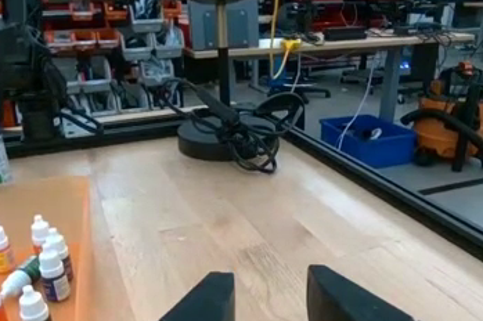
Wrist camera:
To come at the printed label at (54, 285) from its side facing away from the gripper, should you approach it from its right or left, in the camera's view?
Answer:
Left
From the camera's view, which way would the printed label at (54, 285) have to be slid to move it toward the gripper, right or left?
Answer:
Right
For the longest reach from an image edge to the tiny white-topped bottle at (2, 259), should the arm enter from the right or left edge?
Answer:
Right
